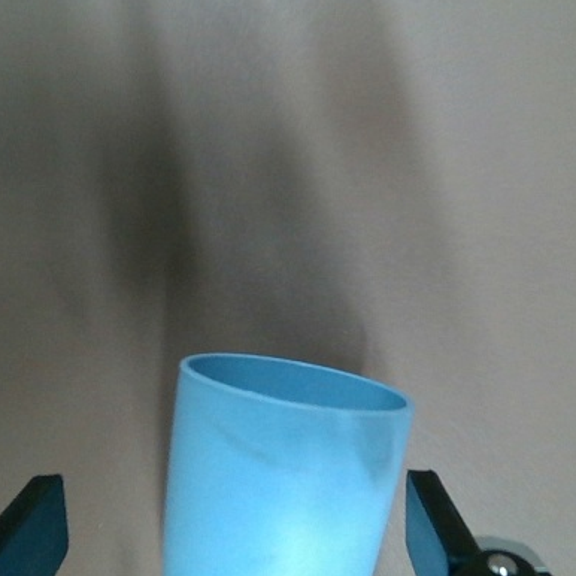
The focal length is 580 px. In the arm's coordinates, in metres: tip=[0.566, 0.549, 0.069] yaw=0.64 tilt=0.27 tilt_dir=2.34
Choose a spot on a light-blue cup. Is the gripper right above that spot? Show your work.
Light-blue cup: at (287, 457)
Spot straight below the gripper: (237, 484)
Gap right in the image ≈ 0.014 m
Gap up in the image ≈ 0.009 m
Image right, in the arm's axes = (cos(yaw), sin(yaw)) = (cos(0.64), sin(0.64)) = (0.802, 0.597)
Image up, in the arm's axes = (-sin(yaw), cos(yaw)) = (-0.597, 0.802)
Move = gap right * image right + gap up * image up = 0.014 * (0.802, 0.597) + 0.009 * (-0.597, 0.802) = (0.006, 0.016) m
Goal = tip + move = (0.566, 0.549) + (0.006, 0.016) = (0.572, 0.565) m
Distance to move = sqrt(0.006^2 + 0.016^2) = 0.017 m
Lined up (within 0.02 m)? 0.017 < 0.02, so yes
